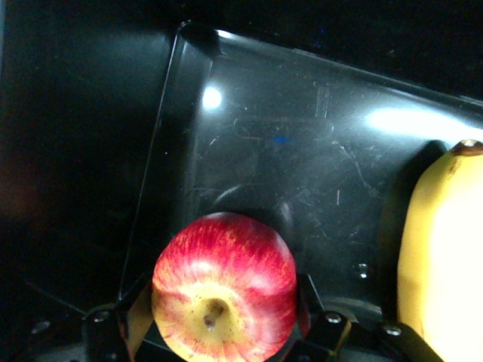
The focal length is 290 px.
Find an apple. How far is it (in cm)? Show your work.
Pixel: (225, 289)
Edge pixels: (152, 287), (296, 287)
Apparent span = 296 - 152 = 144 px
Physical span ≈ 6.6 cm
Distance = focal length × physical span / apparent span = 290 × 6.6 / 144 = 13.3 cm
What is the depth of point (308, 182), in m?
0.17
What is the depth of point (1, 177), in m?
0.10
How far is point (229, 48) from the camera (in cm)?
16.9
